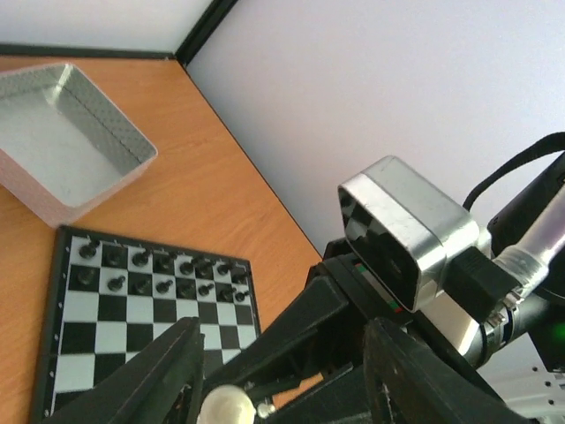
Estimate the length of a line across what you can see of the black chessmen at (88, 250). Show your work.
Actual size ≈ 2.3 cm
Endpoints: (82, 257), (97, 241)
Apparent size = √((97 − 82)² + (257 − 241)²) = 22 px
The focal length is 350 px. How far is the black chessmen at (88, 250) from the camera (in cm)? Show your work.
Distance from the camera = focal length × actual size ÷ apparent size = 350 × 2.3 ÷ 22 = 36.6 cm
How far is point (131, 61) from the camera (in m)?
0.64
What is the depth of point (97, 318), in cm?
36.6
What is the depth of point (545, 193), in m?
0.15
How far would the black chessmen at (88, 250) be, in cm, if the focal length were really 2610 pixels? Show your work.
Distance from the camera = focal length × actual size ÷ apparent size = 2610 × 2.3 ÷ 22 = 272.9 cm
